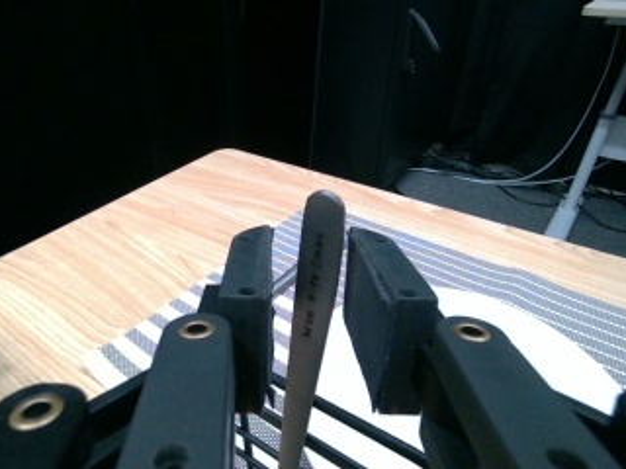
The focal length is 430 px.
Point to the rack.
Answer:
(360, 425)

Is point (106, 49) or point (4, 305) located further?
point (106, 49)

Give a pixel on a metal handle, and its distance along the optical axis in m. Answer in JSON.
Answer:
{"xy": [313, 294], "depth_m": 0.083}

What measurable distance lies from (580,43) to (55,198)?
6.104 ft

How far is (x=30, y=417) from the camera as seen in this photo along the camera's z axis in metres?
0.051

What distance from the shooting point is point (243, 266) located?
8.3cm

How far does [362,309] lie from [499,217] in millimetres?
1712

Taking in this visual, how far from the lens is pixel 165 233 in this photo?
44.6cm

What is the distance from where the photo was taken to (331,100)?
4.723ft

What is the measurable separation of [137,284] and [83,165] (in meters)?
1.020

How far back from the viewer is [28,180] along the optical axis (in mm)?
1093

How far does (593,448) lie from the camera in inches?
1.99

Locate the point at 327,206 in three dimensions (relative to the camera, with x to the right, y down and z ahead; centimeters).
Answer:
(0.2, -0.5, 7.5)

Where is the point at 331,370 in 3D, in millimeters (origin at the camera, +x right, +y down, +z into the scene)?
(12, 94, 297)

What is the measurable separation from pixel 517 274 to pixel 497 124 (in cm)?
169.6

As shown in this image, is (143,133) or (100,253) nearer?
(100,253)

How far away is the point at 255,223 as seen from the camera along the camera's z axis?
0.466 m

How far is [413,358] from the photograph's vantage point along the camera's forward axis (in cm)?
7.7

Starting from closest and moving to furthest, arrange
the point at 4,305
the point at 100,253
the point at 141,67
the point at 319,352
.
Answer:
the point at 319,352
the point at 4,305
the point at 100,253
the point at 141,67
